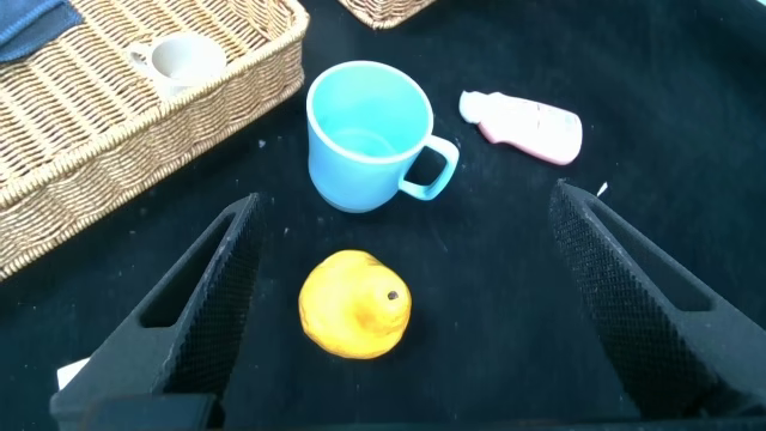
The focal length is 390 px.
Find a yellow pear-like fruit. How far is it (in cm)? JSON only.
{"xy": [354, 299], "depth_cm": 22.1}
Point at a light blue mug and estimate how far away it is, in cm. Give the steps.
Position in the image: (368, 107)
Edge pixels: (365, 61), (390, 198)
Apparent span = √((390 − 365)² + (198 − 61)²) = 139 px
Real span ≈ 9.6 cm
Depth = focal length × real span ÷ apparent span = 390 × 9.6 ÷ 139 = 26.9 cm
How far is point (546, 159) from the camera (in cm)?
36.5
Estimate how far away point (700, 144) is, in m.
0.42
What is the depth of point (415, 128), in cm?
26.4
